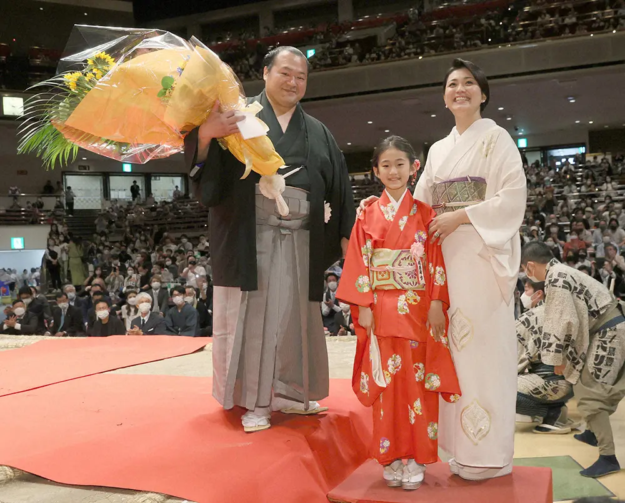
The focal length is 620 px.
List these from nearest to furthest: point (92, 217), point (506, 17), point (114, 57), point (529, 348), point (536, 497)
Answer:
point (536, 497), point (114, 57), point (529, 348), point (506, 17), point (92, 217)

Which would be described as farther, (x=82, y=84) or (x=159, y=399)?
(x=159, y=399)

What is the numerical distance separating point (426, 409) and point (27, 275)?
11.9 meters

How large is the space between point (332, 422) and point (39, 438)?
1006 mm

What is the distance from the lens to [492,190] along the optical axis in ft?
6.31

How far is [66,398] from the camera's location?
2650mm

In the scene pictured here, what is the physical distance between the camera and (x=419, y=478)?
5.98ft

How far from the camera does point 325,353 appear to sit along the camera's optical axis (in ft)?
7.46

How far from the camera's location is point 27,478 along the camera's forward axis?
1786 mm

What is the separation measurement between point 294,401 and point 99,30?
1.46 metres

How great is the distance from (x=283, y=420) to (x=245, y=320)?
0.39m

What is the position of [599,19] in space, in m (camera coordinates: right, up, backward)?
(4.83, 3.91, -10.35)

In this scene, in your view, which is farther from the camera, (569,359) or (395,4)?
(395,4)

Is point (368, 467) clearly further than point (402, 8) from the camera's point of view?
No

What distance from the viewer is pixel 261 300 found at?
2148mm

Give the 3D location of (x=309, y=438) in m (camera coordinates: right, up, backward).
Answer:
(-0.01, -0.62, -2.04)

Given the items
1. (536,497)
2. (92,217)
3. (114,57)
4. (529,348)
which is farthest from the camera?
(92,217)

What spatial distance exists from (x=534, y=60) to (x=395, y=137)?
9.81 metres

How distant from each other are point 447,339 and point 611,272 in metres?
4.89

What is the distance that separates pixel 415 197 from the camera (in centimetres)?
212

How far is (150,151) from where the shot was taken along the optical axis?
2.22 m

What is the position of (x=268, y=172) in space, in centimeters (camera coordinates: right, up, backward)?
(-15, 26, -204)

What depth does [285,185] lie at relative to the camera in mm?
2188
